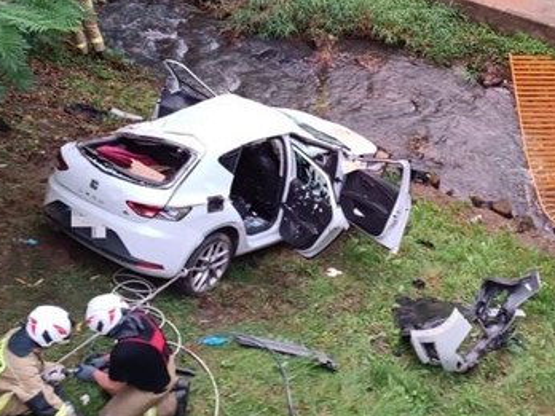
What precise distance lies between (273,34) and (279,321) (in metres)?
6.87

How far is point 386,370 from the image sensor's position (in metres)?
6.71

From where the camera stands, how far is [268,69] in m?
12.6

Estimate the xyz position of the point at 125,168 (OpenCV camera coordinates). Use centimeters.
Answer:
(-119, -31, 712)

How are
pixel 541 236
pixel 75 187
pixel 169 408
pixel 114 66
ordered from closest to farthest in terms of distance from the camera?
1. pixel 169 408
2. pixel 75 187
3. pixel 541 236
4. pixel 114 66

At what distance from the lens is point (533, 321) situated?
7.76 m

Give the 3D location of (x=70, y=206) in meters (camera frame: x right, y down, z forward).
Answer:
(-1.61, -0.01, 7.10)

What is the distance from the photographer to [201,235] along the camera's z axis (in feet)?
23.2

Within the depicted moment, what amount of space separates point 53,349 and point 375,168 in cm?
386

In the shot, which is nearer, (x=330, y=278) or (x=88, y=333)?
(x=88, y=333)

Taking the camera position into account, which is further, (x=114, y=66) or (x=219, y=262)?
(x=114, y=66)

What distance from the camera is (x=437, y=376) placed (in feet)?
22.6

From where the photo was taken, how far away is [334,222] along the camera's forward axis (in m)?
7.91

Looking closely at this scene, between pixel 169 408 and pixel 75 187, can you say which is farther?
pixel 75 187

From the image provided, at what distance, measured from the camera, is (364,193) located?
26.5ft

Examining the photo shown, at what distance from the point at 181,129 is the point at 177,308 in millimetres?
1455

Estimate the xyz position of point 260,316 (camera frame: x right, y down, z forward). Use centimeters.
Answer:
(-13, 87, 729)

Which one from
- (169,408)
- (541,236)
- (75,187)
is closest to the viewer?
(169,408)

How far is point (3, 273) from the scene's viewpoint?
714cm

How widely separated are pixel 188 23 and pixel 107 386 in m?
8.51

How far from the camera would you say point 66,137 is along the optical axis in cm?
928

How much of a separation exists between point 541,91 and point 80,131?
635cm

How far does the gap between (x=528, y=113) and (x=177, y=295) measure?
6.42 metres
